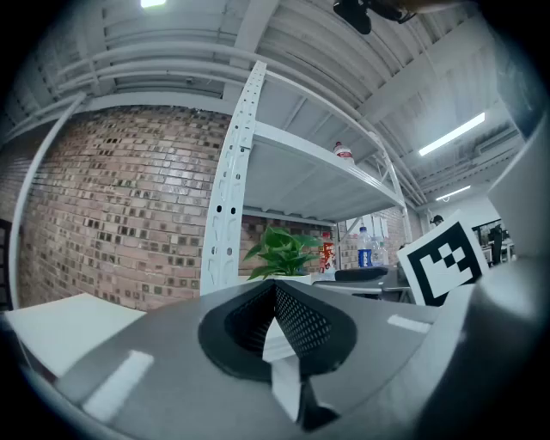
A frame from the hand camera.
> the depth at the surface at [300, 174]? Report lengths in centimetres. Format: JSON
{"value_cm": 44.7}
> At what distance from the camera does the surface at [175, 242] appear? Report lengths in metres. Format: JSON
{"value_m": 0.633}
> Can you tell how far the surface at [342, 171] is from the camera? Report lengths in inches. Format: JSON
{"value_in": 14.1}
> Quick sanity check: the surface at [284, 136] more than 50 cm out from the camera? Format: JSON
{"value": false}
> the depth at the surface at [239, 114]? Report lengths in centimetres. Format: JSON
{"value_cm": 24.1}
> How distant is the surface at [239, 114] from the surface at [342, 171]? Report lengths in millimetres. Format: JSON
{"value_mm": 321}
